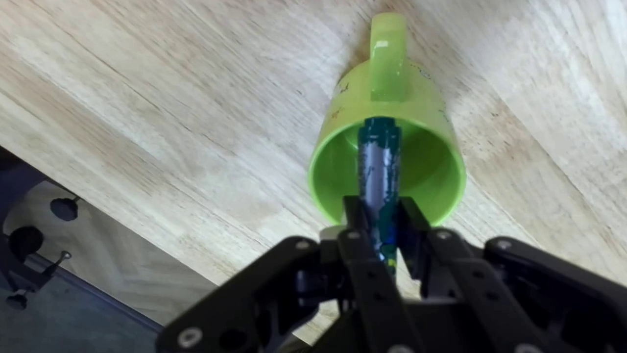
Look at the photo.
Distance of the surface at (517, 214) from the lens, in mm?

309 mm

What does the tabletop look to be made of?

Wood or wood-look laminate

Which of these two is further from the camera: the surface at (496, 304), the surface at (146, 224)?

the surface at (146, 224)

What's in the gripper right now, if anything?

A dark green and silver marker-like object

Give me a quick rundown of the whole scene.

A black gripper holds a dark green and silver marker-like object over a lime green mug, which lies on its side on a light wood-grain surface. Past the table edge at the lower left there are some black knobs and a darker floor area.

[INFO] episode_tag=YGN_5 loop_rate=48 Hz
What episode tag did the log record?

The log recorded the episode tag as YGN_5.

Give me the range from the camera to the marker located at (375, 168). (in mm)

158 mm

